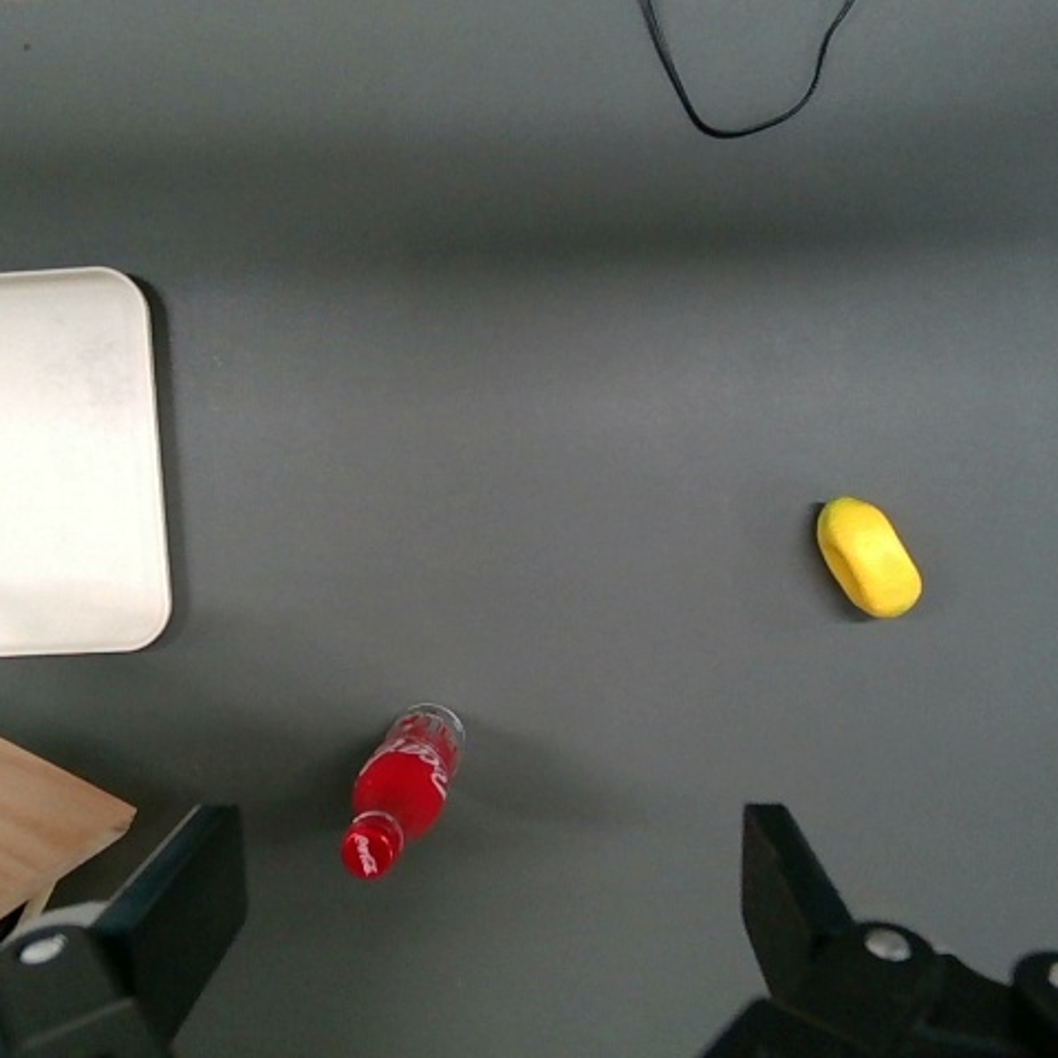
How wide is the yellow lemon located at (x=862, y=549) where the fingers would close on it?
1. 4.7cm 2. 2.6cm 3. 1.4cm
1. 4.7cm
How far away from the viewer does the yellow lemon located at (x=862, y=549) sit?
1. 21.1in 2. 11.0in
1. 21.1in
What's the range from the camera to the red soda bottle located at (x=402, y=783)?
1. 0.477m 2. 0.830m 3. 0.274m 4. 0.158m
1. 0.477m
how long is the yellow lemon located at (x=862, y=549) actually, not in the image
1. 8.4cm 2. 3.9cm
1. 8.4cm
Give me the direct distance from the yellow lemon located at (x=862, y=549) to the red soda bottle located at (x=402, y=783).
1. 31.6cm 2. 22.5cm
1. 31.6cm
